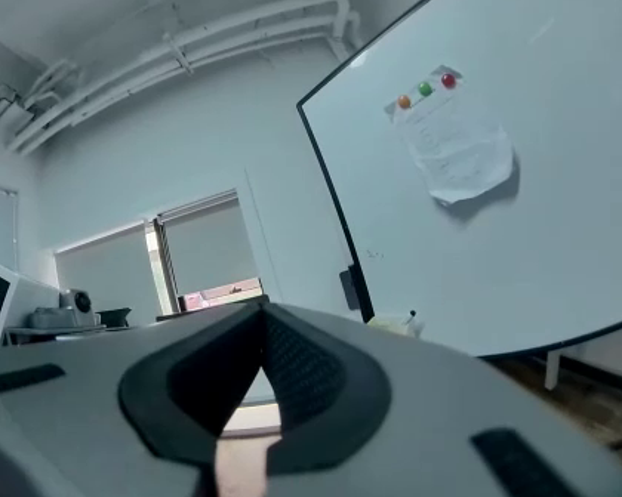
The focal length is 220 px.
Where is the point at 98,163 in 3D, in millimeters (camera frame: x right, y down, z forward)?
(-1913, -696, 1347)

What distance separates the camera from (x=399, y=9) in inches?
42.58

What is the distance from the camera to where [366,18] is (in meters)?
1.34

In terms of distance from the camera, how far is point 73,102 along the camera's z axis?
2.932 ft

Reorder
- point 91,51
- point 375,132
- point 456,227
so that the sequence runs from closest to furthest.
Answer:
1. point 456,227
2. point 375,132
3. point 91,51

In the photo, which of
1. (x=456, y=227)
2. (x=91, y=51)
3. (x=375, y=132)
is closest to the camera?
(x=456, y=227)

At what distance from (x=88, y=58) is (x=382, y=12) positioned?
9.091 ft

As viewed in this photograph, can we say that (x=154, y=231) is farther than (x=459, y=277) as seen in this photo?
Yes

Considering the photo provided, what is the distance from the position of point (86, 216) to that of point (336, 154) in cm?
219.6

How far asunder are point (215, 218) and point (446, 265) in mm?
1489

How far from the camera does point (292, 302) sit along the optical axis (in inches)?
56.74

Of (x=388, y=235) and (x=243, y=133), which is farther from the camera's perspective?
(x=243, y=133)

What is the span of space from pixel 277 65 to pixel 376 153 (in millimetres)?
1578

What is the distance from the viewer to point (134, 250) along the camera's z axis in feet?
4.93

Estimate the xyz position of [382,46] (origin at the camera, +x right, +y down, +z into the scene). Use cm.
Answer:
(23.0, -52.8, 46.0)

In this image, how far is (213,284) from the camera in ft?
5.19

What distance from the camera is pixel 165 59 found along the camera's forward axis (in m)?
1.07

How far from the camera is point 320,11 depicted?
1196 millimetres

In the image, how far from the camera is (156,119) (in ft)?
4.49

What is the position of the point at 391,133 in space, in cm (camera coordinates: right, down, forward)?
(22.3, -28.7, 53.5)

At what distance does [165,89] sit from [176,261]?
154.3 cm

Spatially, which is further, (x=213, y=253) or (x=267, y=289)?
(x=213, y=253)

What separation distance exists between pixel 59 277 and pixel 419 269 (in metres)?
2.91
